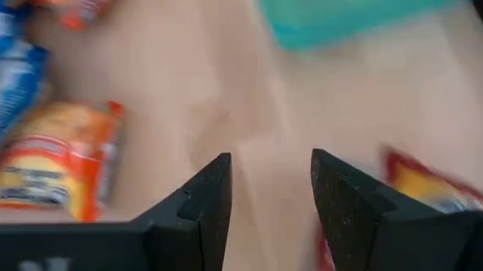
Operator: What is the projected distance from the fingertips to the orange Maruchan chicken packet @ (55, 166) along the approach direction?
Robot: approx. 4.9 in
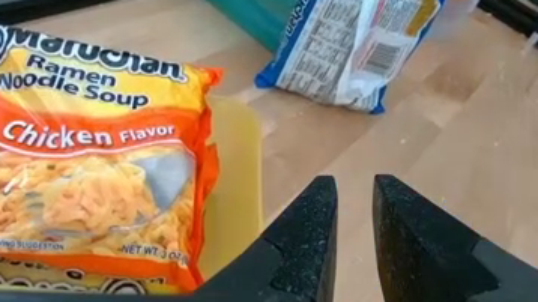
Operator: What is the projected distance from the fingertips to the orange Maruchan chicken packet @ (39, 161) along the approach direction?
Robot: approx. 3.0 in
